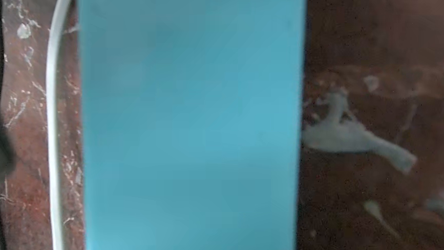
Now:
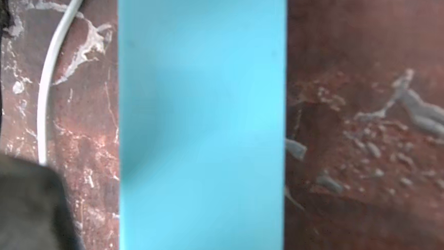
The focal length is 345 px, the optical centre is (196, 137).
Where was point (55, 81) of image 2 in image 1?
[68, 28]
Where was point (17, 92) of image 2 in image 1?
[22, 36]
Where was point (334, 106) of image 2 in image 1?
out of view
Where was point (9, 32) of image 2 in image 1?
out of view
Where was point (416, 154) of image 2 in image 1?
out of view
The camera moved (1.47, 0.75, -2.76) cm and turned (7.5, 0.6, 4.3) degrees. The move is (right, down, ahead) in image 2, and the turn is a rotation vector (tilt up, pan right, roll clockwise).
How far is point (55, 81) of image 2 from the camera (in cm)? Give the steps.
In image 1: (68, 28)
Lens distortion: small, but non-square pixels can throw off triangulation
Estimated depth ≈ 17.8 cm
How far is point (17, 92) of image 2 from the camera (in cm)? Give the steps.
In image 1: (22, 36)
Lens distortion: small, but non-square pixels can throw off triangulation
Estimated depth ≈ 20.3 cm
